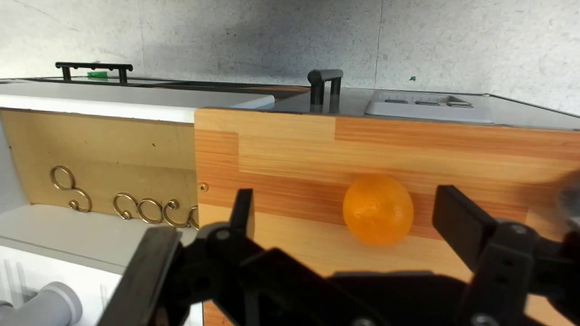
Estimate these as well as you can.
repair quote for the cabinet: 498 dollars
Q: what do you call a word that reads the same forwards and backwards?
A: a palindrome
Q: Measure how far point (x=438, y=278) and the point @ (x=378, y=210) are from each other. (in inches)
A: Roughly 4.5 inches in a straight line.
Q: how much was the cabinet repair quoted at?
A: the cabinet repair was quoted at 498 dollars.
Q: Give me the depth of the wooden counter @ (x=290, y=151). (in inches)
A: Roughly 9.2 inches from the viewpoint.
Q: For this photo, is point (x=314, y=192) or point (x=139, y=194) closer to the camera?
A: Point (x=314, y=192) is the nearer one.
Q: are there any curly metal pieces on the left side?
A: yes, there are some curly metal pieces over on the left.
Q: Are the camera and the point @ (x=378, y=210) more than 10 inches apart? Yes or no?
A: no
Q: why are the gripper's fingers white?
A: they're actually black
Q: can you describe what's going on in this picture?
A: a black gripper is reaching toward a round orange object on a striped wooden surface. to the left there's a white unit with a tan panel and some curly metal pieces, and black handles stick up near the top. behind it all is a pale, speckled surface.
